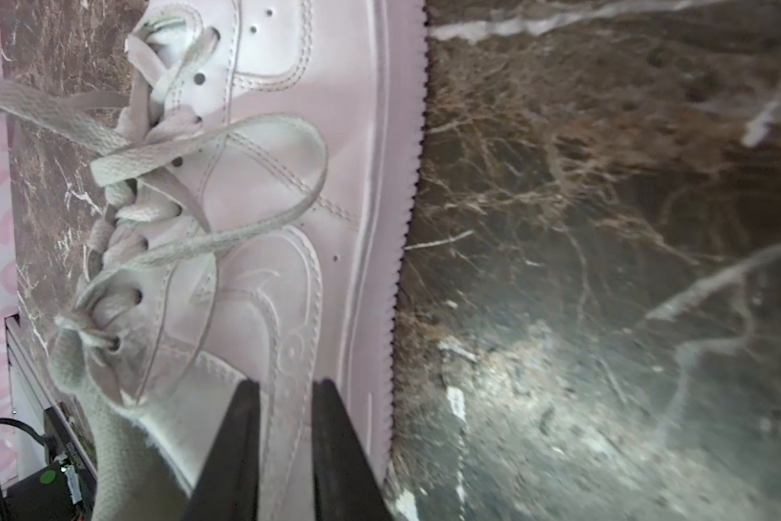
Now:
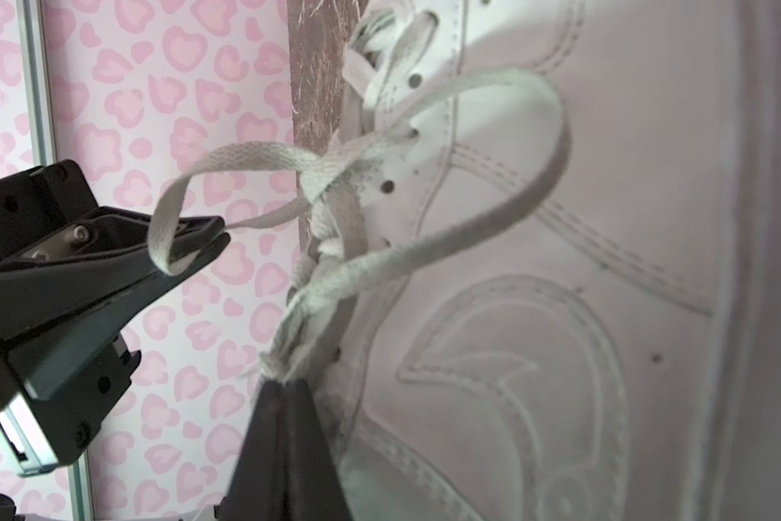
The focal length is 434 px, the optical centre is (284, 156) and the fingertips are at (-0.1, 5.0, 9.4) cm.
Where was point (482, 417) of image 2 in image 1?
[246, 314]
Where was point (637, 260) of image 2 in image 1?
[331, 204]
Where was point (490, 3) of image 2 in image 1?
[255, 33]
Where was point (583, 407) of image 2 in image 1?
[302, 292]
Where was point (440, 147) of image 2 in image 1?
[218, 133]
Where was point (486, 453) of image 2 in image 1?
[248, 336]
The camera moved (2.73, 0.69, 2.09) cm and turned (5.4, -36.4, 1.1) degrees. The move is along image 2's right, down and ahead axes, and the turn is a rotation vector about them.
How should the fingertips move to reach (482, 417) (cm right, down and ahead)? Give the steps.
Match in image 1: (246, 314)
Lens distortion: small
Without the rotation = (246, 314) rotated by (-5.4, 36.4, -1.1) degrees = (559, 394)
Parallax in x = 559 - 482 = 77 px
Pixels from centre = 559 - 284 = 275 px
Depth = (focal length × move right - pixels from centre × move ahead) / parallax = (434 × 2.73 - 275 × 2.09) / 77 = (1184.82 - 574.75) / 77 = 610.07 / 77 = 7.9 cm
Right of the camera ≈ 3.6 cm
Down from the camera ≈ 4.4 cm
From the fingertips = (right, down, depth) - fingertips = (3.6, 4.4, 7.9) - (-0.1, 5.0, 9.4) = (3.7, -0.6, -1.5) cm
Between the fingers? maybe
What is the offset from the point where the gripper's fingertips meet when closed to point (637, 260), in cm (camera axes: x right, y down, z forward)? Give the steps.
Match in image 1: (331, 204)
Lens distortion: small, but non-square pixels can throw off triangulation
Estimated depth ≈ 7.7 cm
Right of the camera ≈ 6.3 cm
Down from the camera ≈ 1.7 cm
From the fingertips = (right, down, depth) - fingertips = (6.3, 1.7, 7.7) - (-0.1, 5.0, 9.4) = (6.4, -3.3, -1.7) cm
Between the fingers? no
